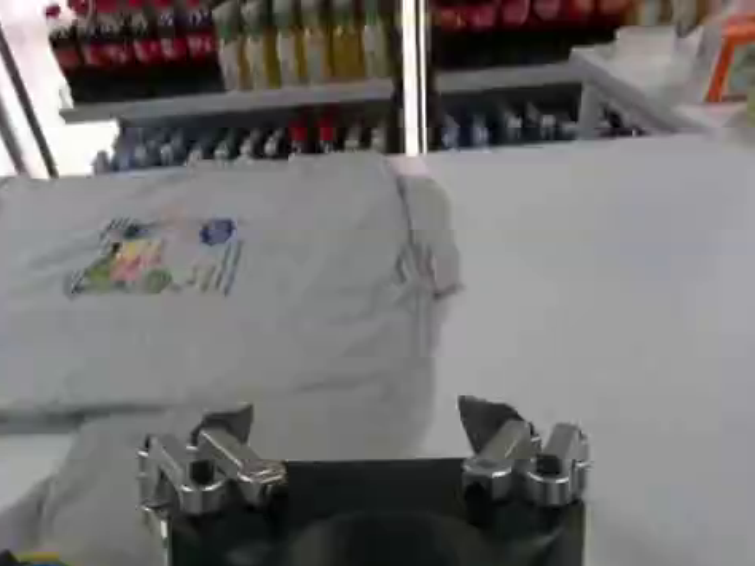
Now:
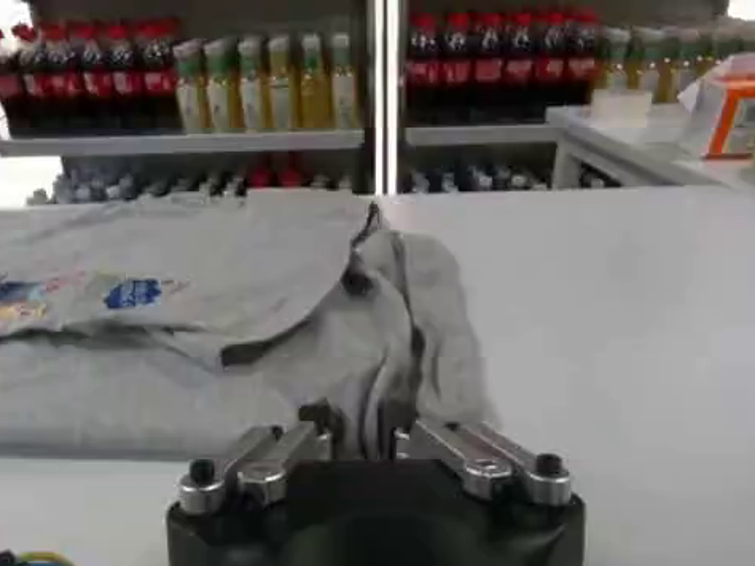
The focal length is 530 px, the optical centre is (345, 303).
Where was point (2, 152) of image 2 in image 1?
[67, 119]
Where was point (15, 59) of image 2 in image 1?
[72, 31]
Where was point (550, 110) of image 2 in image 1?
[574, 52]
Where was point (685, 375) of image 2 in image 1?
[592, 303]
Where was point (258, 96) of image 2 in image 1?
[293, 52]
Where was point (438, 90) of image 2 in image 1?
[466, 34]
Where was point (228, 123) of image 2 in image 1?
[266, 80]
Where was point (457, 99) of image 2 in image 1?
[485, 43]
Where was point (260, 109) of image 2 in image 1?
[295, 64]
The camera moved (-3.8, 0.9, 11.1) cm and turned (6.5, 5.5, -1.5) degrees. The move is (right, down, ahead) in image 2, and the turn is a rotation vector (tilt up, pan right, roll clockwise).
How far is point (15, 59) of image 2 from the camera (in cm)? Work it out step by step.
In image 1: (72, 31)
Lens distortion: small
Without the rotation = (72, 31) rotated by (-6.5, -5.5, 1.5) degrees = (27, 83)
Disparity in y = 83 − 59 = 24 px
Pixels from centre = 83 − 303 = -220 px
Depth = (focal length × move down − pixels from centre × move ahead) ÷ disparity = (530 × 0.9 − (-220) × 11.1) ÷ 24 = (477 − (-2442)) ÷ 24 = 2919 ÷ 24 = 121.6 cm
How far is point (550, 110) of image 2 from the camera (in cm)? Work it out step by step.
In image 1: (574, 52)
Lens distortion: small
Without the rotation = (574, 52) rotated by (-6.5, -5.5, 1.5) degrees = (513, 134)
Disparity in x = 513 − 550 = -37 px
Pixels from centre = 513 − 345 = 168 px
Depth = (focal length × move right − pixels from centre × move ahead) ÷ disparity = (530 × (-3.8) − 168 × 11.1) ÷ (-37) = (-2014 − 1864.8) ÷ (-37) = -3878.8 ÷ (-37) = 104.8 cm
